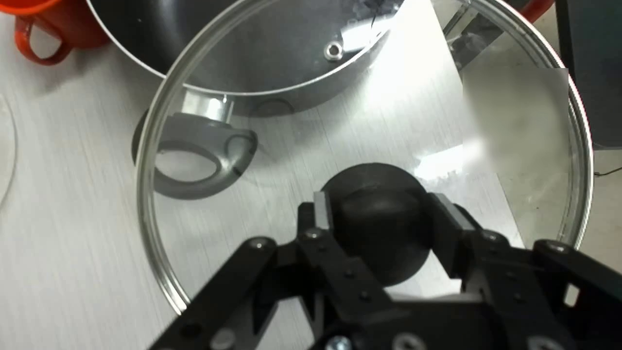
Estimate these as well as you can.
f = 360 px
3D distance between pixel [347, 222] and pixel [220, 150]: 10 cm
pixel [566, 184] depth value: 20 cm
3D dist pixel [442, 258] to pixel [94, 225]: 32 cm
